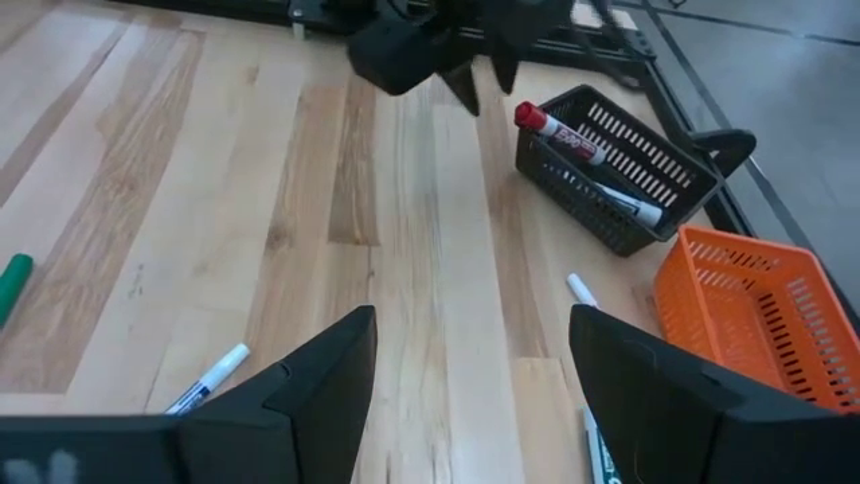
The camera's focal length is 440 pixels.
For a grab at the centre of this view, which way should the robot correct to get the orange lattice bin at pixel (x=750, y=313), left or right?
right

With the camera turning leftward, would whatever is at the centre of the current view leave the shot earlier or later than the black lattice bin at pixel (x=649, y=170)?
later

